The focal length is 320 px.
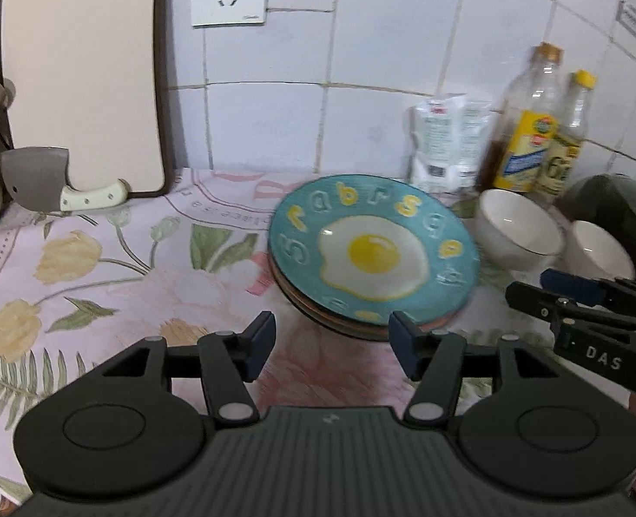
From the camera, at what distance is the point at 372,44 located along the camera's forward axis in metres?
0.33

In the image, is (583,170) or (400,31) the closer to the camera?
(400,31)

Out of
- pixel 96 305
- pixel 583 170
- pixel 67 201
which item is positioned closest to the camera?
pixel 96 305

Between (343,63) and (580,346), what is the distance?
374 mm

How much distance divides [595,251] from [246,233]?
1.569ft

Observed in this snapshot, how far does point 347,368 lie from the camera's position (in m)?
0.25

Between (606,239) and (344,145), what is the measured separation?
1.359ft

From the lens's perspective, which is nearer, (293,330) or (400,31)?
(293,330)

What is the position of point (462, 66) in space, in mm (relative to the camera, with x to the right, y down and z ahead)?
(190, -252, 343)

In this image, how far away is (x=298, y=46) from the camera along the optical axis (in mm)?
322

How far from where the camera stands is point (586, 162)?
0.45 metres

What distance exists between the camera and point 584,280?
0.19m

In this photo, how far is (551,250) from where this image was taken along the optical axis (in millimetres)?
313

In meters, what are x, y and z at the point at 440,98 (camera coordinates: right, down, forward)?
(0.155, -0.202, 0.356)

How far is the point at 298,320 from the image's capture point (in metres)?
0.28

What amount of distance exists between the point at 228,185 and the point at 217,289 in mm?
168

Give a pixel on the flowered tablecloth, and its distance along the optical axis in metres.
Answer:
(86,287), 0.276 metres

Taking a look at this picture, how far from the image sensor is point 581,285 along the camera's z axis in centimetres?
19.5
